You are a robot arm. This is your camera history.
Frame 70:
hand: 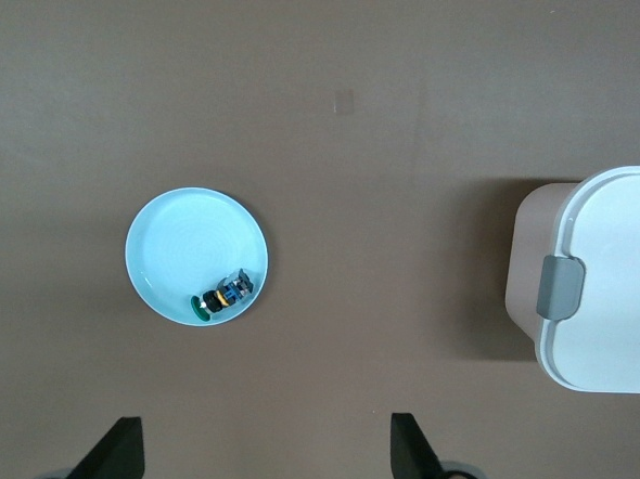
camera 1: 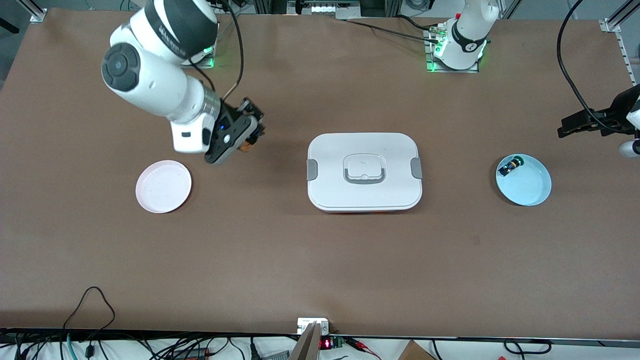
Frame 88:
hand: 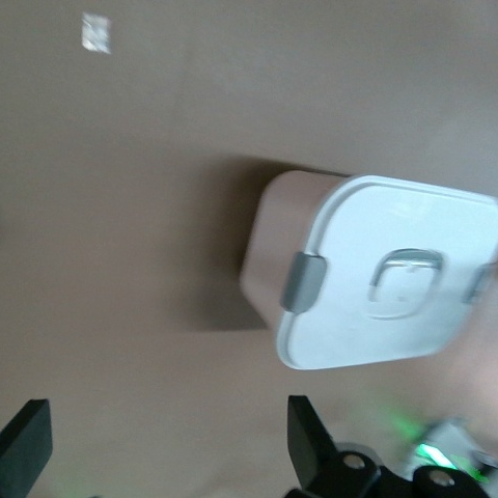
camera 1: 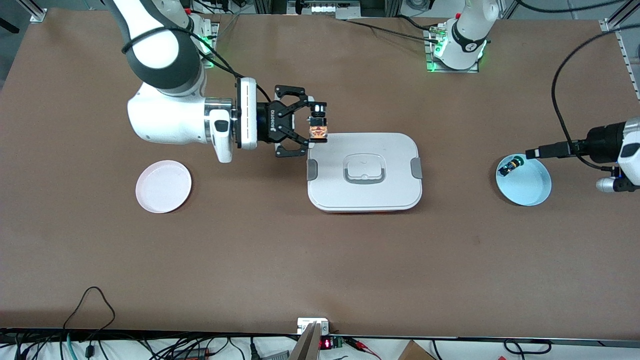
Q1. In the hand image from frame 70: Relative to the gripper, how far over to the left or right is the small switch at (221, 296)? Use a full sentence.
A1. The lateral move that lines the hand up with the small switch at (221, 296) is 8.4 cm left.

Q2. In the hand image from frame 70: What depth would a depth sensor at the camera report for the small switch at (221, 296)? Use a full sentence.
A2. Measured from the camera, the small switch at (221, 296) is 53.1 cm away.

